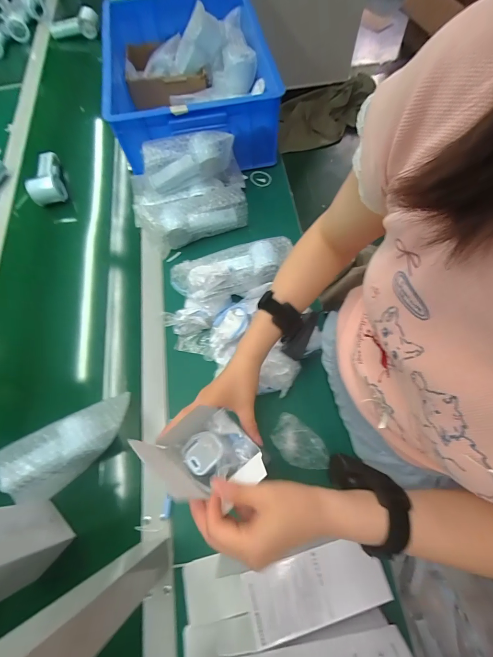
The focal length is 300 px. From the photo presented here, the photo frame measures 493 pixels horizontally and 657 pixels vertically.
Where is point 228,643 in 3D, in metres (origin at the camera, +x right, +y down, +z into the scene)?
(-0.021, 0.387, 0.381)

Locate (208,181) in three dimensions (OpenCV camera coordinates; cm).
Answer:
(-7.8, -30.1, 61.8)

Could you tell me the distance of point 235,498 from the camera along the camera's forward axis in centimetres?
27.5

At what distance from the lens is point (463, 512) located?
27.4 centimetres

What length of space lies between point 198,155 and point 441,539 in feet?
2.16

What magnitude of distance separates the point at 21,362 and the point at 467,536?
1.05 metres

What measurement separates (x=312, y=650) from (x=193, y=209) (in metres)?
0.64

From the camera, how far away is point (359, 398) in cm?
34.0

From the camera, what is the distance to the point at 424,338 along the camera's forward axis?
8.21 inches

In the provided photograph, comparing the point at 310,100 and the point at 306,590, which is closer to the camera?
the point at 306,590

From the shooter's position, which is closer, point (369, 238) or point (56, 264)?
point (369, 238)

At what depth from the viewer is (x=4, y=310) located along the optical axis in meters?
0.83

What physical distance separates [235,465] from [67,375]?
2.693 feet

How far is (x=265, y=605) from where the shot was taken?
1.165 ft

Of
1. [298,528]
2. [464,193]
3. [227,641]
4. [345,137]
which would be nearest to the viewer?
[464,193]

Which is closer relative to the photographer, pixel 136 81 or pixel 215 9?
pixel 136 81

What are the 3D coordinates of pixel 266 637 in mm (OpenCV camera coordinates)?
(22, 339, 340)

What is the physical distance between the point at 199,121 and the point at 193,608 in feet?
2.60

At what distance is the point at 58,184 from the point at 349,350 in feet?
2.41

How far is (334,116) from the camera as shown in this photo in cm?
185.9

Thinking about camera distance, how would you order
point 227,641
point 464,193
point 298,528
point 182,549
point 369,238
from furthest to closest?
point 182,549 → point 227,641 → point 369,238 → point 298,528 → point 464,193

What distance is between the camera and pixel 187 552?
44.2cm

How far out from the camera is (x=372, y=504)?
0.920 feet
